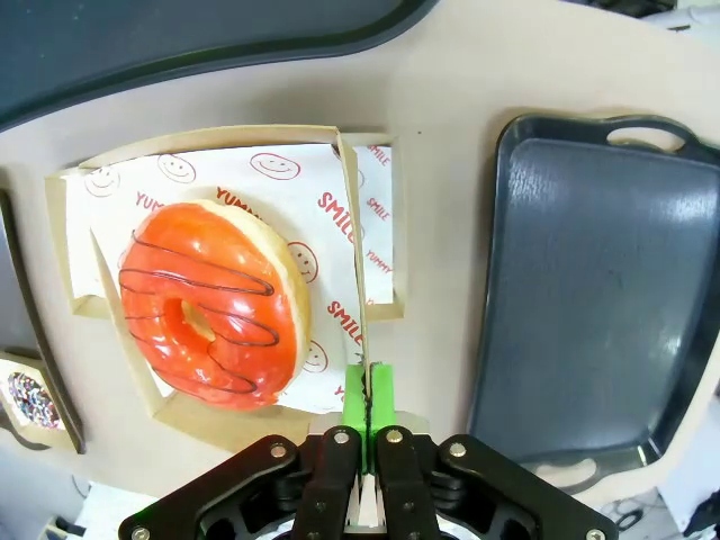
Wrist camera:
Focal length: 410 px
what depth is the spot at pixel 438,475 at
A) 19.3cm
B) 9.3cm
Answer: B) 9.3cm
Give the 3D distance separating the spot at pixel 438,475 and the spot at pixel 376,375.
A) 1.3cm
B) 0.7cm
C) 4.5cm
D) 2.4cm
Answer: C) 4.5cm
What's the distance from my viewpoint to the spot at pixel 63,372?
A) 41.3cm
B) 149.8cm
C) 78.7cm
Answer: A) 41.3cm
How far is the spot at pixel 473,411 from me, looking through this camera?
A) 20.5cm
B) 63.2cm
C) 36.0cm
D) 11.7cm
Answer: C) 36.0cm
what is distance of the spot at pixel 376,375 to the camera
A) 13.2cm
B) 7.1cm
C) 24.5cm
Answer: A) 13.2cm
